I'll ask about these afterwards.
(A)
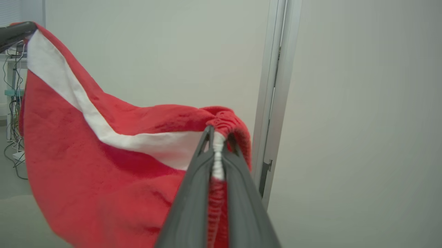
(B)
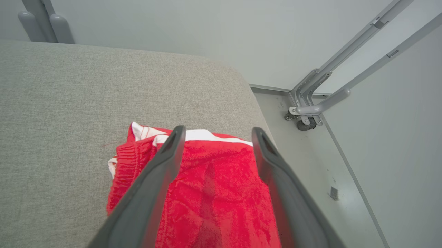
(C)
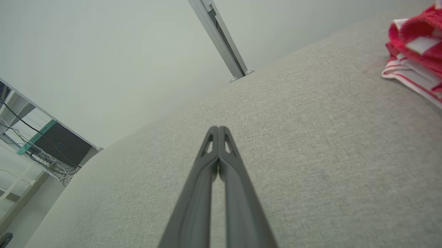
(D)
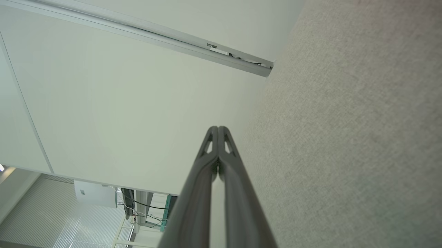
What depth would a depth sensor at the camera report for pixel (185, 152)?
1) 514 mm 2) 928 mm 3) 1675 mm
2

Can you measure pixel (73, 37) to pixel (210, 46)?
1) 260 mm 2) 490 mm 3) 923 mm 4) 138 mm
2

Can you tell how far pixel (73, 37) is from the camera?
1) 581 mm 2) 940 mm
1

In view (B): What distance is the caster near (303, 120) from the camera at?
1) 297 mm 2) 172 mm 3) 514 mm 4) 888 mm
4

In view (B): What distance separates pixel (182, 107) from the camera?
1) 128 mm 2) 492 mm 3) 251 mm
3

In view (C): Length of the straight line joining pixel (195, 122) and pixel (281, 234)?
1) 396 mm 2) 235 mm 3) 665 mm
2

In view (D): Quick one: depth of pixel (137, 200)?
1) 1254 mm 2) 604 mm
1

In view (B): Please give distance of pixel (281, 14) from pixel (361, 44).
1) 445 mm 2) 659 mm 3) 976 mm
1

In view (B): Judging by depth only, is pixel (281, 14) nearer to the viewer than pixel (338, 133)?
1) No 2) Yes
2

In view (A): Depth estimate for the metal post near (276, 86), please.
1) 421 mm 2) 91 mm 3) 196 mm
1

